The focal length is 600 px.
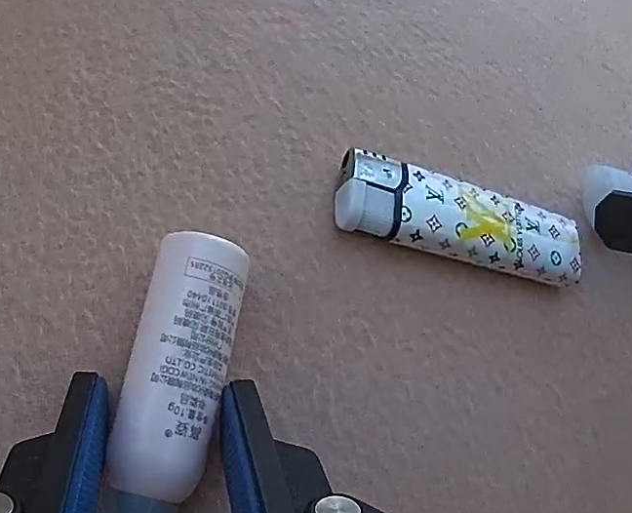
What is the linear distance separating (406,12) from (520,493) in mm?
158

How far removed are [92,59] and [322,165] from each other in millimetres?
69

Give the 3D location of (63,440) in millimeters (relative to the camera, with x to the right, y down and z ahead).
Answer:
(-41, 31, 90)

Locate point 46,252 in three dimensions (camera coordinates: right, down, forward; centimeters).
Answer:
(-6.1, -0.1, 12.8)

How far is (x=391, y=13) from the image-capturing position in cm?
19.6

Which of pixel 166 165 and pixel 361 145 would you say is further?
pixel 361 145

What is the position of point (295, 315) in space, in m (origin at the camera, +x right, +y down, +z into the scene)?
(-0.005, 0.014, 0.146)

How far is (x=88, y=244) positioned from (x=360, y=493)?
8.9cm

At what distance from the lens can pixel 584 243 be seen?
0.637 ft

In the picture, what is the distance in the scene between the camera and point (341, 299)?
15.2 centimetres

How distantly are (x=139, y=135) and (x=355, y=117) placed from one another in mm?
63

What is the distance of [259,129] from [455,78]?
0.255 ft

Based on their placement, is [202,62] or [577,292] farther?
[577,292]

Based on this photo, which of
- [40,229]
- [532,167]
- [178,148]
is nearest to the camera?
[40,229]

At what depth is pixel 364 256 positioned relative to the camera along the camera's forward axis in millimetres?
158

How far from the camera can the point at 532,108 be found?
0.206 m

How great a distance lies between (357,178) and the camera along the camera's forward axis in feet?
0.503

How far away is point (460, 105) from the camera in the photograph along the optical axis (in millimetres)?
192

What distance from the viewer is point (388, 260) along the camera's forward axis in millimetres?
161

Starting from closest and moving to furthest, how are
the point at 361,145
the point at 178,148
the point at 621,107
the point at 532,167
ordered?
the point at 178,148 < the point at 361,145 < the point at 532,167 < the point at 621,107

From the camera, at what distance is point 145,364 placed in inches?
4.45
